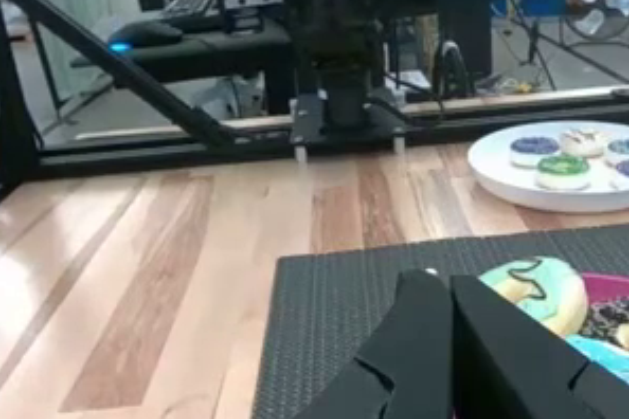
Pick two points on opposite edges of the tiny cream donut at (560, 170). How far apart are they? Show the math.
Real span ≈ 4.5 cm
Edges: (536, 172), (589, 172)
Span in the image = 589 - 536 = 53 px
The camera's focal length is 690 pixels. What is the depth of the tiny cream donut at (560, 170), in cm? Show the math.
Distance from the camera = focal length · real span / span in the image = 690 · 4.5 / 53 = 58.6 cm
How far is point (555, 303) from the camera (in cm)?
34.0
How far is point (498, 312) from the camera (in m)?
0.09
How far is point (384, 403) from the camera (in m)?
0.07
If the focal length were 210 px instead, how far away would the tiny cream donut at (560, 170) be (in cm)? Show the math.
Distance from the camera = focal length · real span / span in the image = 210 · 4.5 / 53 = 17.8 cm
